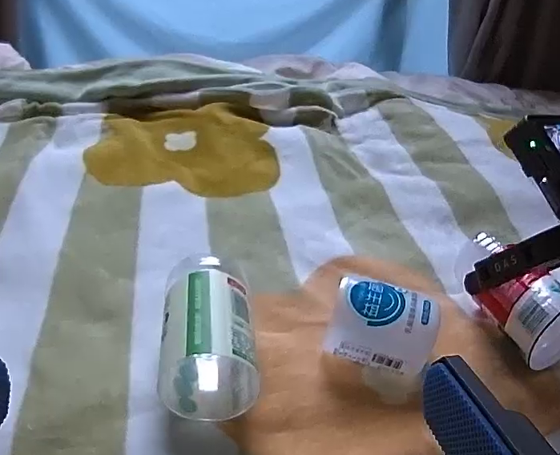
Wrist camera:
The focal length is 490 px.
Input: Depth estimate for the striped flowered blanket at (58, 248), please.
Output: 0.407 m.
Input: Depth estimate for the blue-label cup at (383, 324), please.
Output: 0.313 m.
Input: Depth estimate for the green-label cup at (211, 348), please.
Output: 0.263 m.
Input: Depth estimate for pixel (304, 94), please.
Output: 0.718 m.
Input: Depth estimate for pixel (12, 33), please.
Output: 0.866 m.
Input: Depth estimate for pixel (243, 200), please.
Output: 0.518 m.
Input: From where the camera sits, does pixel (225, 213) lie nearer than pixel (243, 453)? Reply YES or NO.
Output: NO.
Input: Looking at this photo, would you say pixel (309, 362) is nearer to the camera than pixel (296, 287)? Reply YES or NO.
Output: YES.
